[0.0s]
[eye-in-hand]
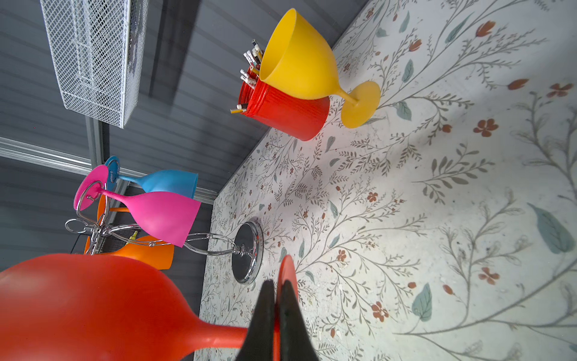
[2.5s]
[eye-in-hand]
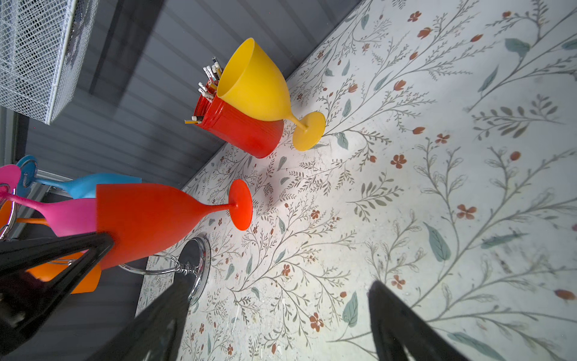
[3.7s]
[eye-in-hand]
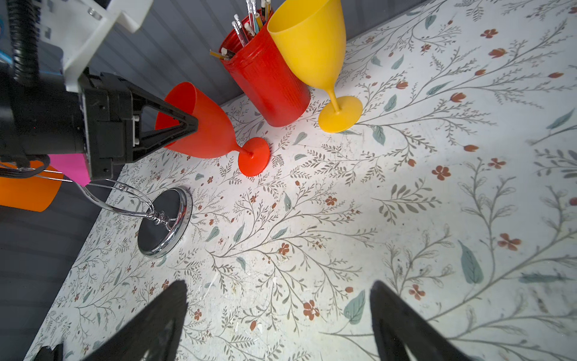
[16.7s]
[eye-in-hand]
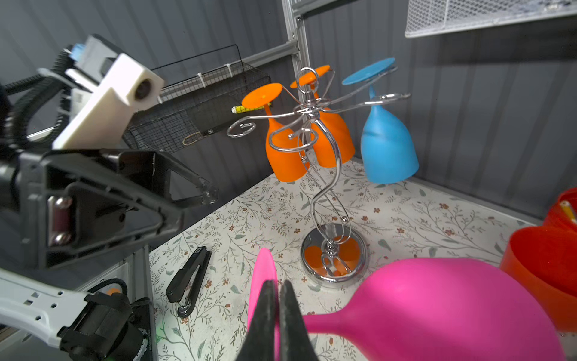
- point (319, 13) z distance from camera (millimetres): 617
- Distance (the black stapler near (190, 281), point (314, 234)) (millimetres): 319
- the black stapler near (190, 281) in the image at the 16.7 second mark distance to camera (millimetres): 492
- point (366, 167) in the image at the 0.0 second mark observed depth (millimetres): 294
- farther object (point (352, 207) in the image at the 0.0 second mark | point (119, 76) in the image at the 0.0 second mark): point (119, 76) in the image at the 0.0 second mark
